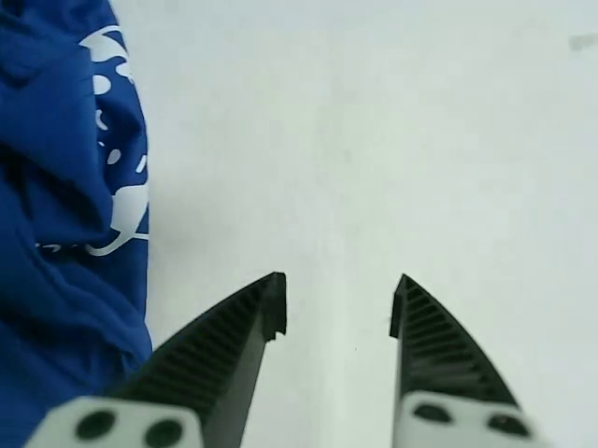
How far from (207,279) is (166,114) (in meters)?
0.094

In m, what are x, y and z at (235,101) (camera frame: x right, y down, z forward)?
(-0.042, -0.070, 0.241)

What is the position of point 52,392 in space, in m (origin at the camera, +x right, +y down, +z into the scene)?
(-0.114, 0.075, 0.187)

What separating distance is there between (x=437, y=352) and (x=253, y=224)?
0.153 metres

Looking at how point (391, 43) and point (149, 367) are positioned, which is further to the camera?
point (391, 43)

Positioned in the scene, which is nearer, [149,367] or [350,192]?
[149,367]

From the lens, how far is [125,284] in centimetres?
20.8

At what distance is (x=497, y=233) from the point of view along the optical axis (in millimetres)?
255

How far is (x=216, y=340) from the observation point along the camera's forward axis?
10.0cm

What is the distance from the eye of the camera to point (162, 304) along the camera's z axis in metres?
0.218

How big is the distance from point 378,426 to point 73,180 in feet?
0.629

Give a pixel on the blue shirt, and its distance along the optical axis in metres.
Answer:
[65,196], 0.180 metres

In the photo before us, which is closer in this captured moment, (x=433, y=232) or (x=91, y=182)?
(x=91, y=182)

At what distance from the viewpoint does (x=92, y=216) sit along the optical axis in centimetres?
18.3

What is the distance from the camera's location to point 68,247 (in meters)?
0.200

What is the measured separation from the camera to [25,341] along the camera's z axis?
0.183 metres

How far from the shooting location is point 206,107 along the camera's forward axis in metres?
0.237

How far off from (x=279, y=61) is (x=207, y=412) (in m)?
0.214
